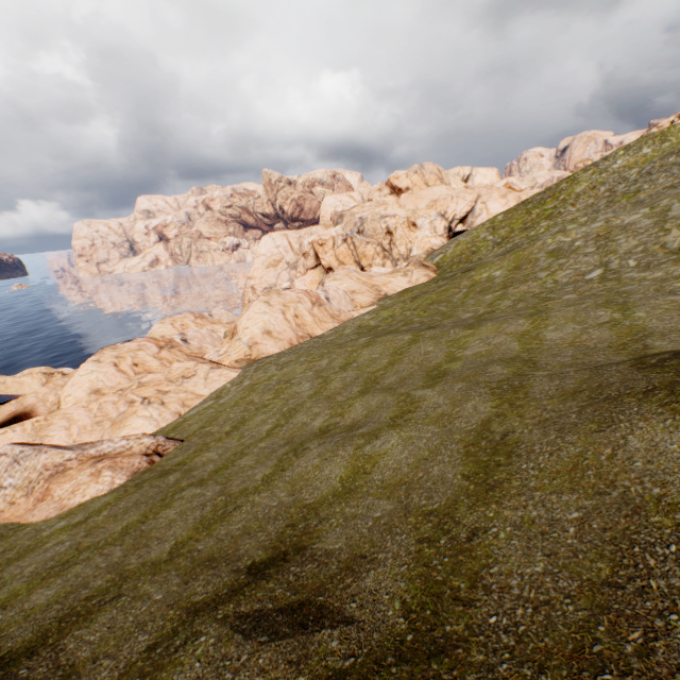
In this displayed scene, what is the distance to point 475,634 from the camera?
3566mm

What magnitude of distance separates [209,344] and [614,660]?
3971cm

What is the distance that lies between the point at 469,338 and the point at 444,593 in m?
14.1

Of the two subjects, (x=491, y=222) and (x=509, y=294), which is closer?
(x=509, y=294)

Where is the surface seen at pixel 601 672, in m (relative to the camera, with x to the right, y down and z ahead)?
(2.15, 2.72, 2.79)

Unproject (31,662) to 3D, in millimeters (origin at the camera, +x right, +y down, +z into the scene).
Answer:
(-4908, 5127, 5406)

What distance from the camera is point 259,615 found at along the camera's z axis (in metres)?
4.69

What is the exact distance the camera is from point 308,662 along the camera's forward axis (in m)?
3.75

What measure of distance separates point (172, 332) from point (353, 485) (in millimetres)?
51937

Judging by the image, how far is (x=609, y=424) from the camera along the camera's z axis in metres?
5.85

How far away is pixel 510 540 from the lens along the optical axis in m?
4.69

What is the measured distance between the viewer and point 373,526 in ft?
21.0

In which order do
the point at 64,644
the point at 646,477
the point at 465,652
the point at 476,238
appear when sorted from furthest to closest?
the point at 476,238
the point at 64,644
the point at 646,477
the point at 465,652

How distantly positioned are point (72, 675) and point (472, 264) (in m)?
51.9

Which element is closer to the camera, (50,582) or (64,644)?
(64,644)

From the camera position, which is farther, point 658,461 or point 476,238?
point 476,238

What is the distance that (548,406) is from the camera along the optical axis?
25.2 feet

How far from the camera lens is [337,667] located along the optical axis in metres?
3.67

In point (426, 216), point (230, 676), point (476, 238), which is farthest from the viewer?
point (426, 216)

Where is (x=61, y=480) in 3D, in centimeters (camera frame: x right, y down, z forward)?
(-1211, 611, 1476)

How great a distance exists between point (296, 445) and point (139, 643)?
7.32 m

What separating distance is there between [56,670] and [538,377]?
11657 mm

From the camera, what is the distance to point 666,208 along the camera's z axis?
25.0 meters
